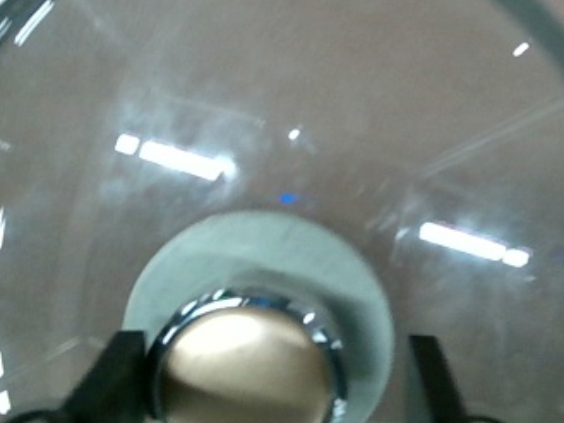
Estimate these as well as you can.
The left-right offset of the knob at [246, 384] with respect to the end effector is 0.6 cm to the left.
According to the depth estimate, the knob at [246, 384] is 14.5 cm from the camera.
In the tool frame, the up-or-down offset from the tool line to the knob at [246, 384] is 1.0 cm up.
